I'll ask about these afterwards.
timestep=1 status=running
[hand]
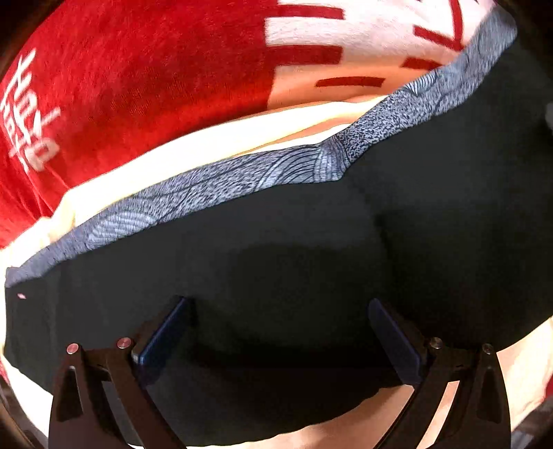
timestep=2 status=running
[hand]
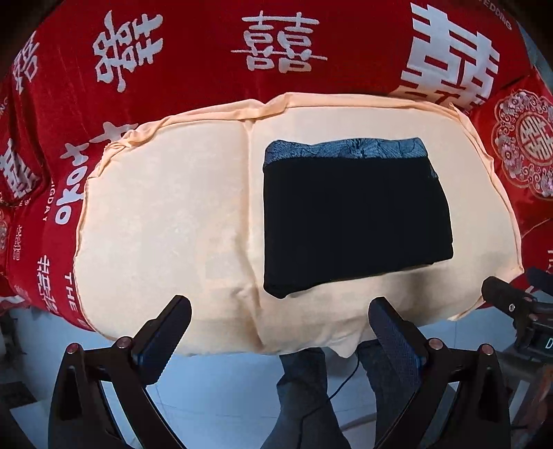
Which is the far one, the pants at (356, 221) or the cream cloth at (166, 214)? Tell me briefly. Farther: the cream cloth
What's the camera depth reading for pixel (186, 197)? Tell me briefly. Depth: 37.4 centimeters.
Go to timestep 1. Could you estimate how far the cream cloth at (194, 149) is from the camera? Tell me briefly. 16.8 centimeters.
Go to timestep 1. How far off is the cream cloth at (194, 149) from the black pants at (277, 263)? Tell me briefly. Straight line: 12.8 centimeters.
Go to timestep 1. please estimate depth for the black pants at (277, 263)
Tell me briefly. 11.8 centimeters from the camera.
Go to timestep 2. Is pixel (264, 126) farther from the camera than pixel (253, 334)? Yes.
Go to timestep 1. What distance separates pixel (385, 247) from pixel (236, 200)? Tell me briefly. About 9.6 centimeters apart.
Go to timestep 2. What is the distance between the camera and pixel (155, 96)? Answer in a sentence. It's 35.8 centimeters away.
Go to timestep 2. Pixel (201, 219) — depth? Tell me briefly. 36.1 centimeters from the camera.
